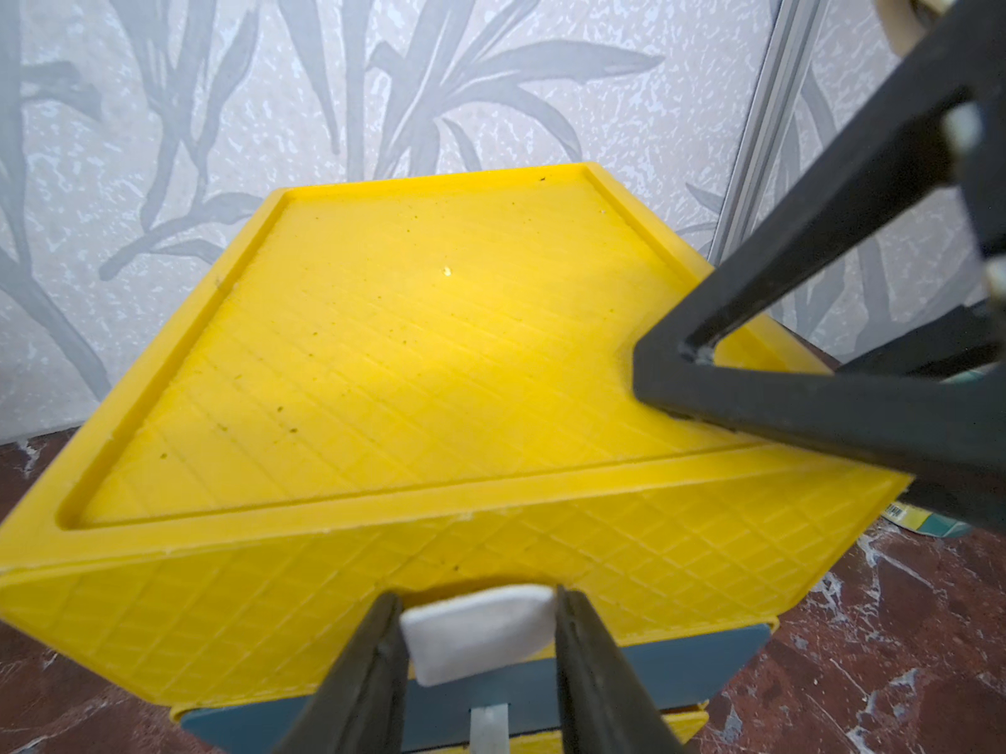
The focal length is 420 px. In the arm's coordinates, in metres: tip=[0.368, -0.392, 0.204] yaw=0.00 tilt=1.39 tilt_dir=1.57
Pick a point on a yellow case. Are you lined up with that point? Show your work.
Yellow case: at (376, 420)
Where the gripper would land, going straight down: (480, 613)
Gap right in the picture ≈ -0.025 m
Gap up in the picture ≈ 0.032 m
Picture right, in the arm's axes = (cos(yaw), sin(yaw)) = (cos(0.00), sin(0.00)) = (1.000, 0.000)
Picture up, in the arm's axes = (-sin(yaw), cos(yaw)) = (0.000, 1.000)
Move = gap right × picture right + gap up × picture up = -0.025 × (1.000, 0.000) + 0.032 × (0.000, 1.000) = (-0.025, 0.032) m
Target = tip + move = (0.368, -0.392) + (-0.025, 0.032) = (0.343, -0.360) m
Distance to move = √((-0.025)² + 0.032²) = 0.041 m
Lined up (within 0.02 m)? 0.041 ≥ 0.02, so no
